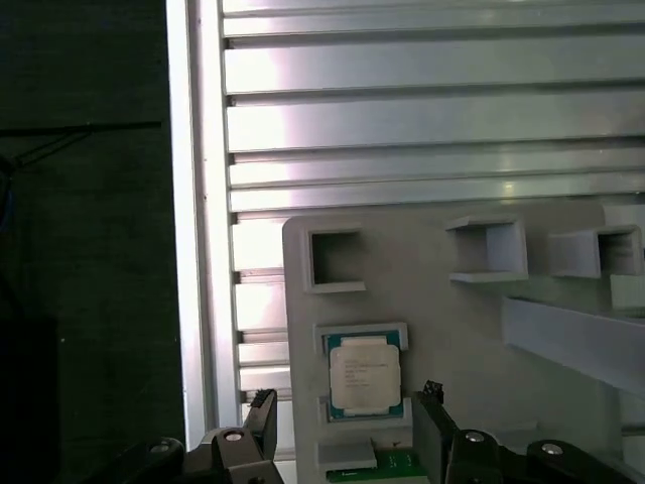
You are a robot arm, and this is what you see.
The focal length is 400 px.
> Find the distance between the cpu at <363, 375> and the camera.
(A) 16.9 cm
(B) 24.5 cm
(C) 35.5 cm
B
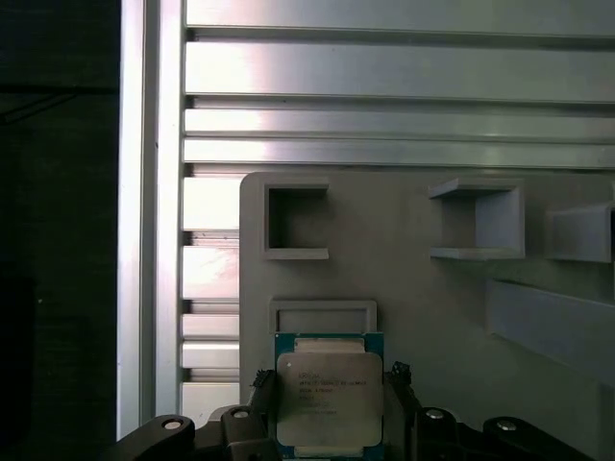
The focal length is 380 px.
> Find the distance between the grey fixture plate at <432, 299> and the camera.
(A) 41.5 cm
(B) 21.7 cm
B
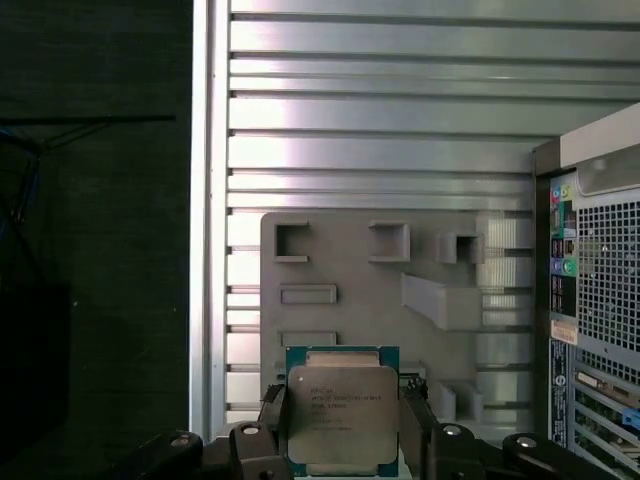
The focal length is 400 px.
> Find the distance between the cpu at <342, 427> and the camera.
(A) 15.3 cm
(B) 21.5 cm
A
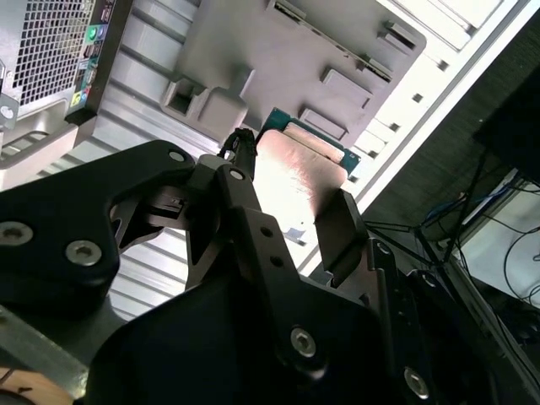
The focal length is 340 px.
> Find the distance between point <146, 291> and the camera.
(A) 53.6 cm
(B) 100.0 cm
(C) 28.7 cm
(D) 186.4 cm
A
